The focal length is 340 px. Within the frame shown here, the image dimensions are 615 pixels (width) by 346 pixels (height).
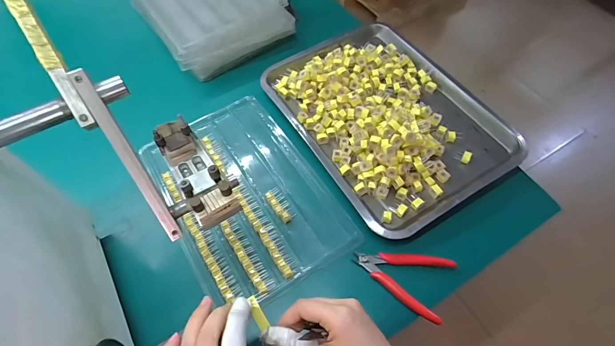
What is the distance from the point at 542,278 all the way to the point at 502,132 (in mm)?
1172

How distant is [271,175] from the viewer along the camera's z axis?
52.7 centimetres

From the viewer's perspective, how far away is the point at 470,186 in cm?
49.5

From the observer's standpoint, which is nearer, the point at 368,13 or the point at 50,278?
the point at 50,278

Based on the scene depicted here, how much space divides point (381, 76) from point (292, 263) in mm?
361

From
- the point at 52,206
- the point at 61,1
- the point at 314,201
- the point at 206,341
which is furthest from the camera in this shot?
the point at 61,1

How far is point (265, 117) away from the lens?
0.575 meters

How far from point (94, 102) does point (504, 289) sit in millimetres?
1798

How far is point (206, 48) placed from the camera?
579mm

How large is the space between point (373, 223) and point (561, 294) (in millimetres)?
1323

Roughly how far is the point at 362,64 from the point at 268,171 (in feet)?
0.822

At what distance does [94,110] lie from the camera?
296mm

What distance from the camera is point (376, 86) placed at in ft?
1.907

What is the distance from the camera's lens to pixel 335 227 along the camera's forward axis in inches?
18.96

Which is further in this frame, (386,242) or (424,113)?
(424,113)

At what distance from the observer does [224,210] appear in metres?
0.308

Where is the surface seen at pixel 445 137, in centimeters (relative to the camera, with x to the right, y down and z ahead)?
(22.0, -5.6, 54.5)

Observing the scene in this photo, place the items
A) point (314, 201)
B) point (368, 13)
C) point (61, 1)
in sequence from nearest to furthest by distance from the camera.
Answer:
point (314, 201)
point (61, 1)
point (368, 13)

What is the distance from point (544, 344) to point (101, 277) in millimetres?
1801

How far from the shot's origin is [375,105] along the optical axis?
53.8 centimetres

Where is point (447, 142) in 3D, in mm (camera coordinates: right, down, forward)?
(223, -49, 546)

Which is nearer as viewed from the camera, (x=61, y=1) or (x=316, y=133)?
(x=316, y=133)

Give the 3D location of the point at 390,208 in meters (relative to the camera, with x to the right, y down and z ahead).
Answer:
(0.118, 0.051, 0.486)
